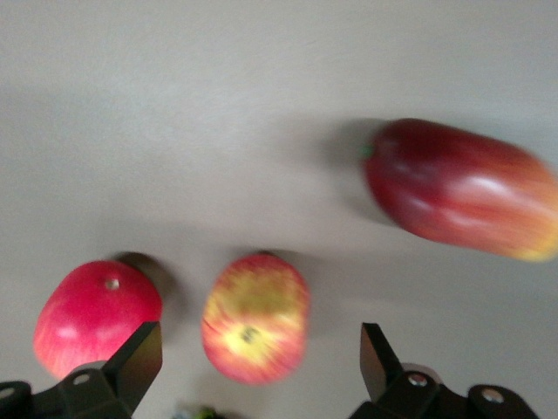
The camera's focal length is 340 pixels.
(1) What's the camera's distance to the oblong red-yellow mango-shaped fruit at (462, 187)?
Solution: Somewhere near 16.7 centimeters.
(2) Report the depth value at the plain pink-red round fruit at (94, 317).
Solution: Roughly 20.1 centimeters from the viewpoint.
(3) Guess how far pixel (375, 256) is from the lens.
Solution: Around 23.7 centimeters.
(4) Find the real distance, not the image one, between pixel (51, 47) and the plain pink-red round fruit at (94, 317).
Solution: Approximately 18.0 centimeters.
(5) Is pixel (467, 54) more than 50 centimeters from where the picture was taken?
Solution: No
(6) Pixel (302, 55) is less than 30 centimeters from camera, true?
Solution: Yes
